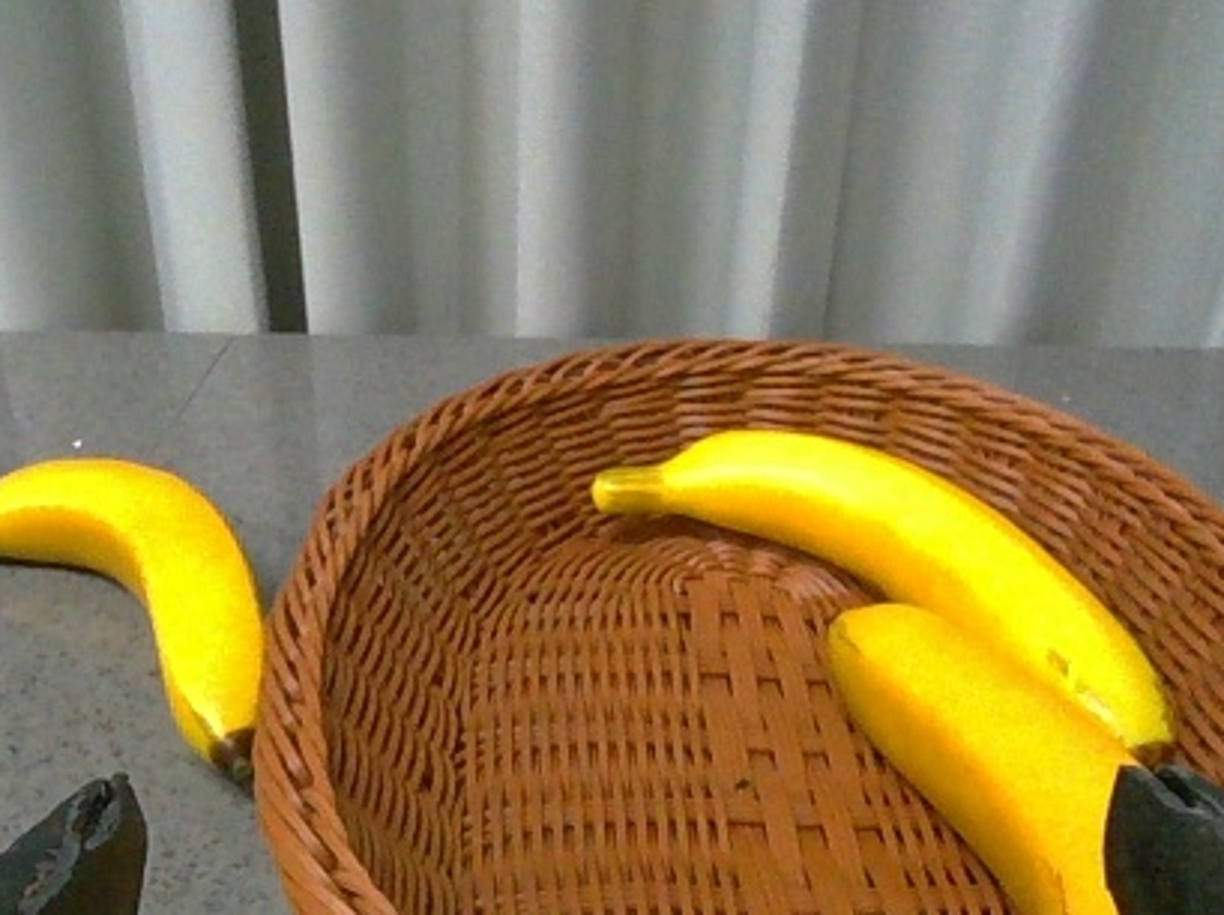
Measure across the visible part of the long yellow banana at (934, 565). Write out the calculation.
Actual size ≈ 16.0 cm
Opposite edges: (679, 452), (1144, 659)
Size in pixels = √((1144 - 679)² + (659 - 452)²) = 509 px
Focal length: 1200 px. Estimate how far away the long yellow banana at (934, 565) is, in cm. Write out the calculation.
Depth = focal length × actual size / size in pixels = 1200 × 16.0 / 509 = 37.7 cm
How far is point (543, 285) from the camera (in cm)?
64.3
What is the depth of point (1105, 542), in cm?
35.7
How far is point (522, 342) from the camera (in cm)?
63.8
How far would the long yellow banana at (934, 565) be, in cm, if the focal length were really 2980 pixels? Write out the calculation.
Depth = focal length × actual size / size in pixels = 2980 × 16.0 / 509 = 93.7 cm
